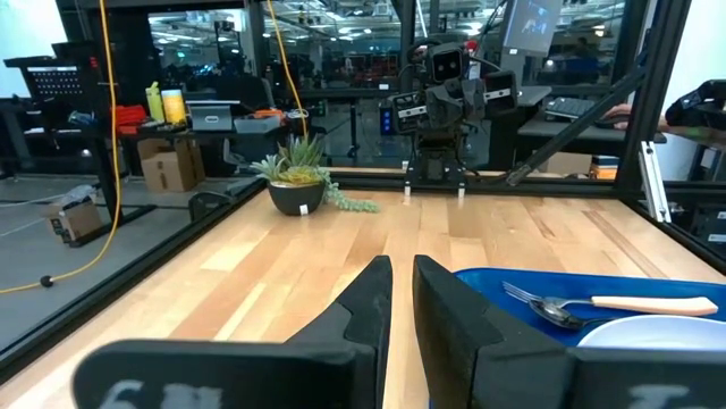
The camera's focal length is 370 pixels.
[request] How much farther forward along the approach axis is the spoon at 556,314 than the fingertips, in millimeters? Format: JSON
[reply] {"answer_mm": 209}
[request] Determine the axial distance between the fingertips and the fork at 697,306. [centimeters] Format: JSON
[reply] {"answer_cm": 22.1}
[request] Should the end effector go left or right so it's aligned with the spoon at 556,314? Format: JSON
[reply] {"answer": "right"}
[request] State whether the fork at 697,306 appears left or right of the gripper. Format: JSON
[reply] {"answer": "right"}
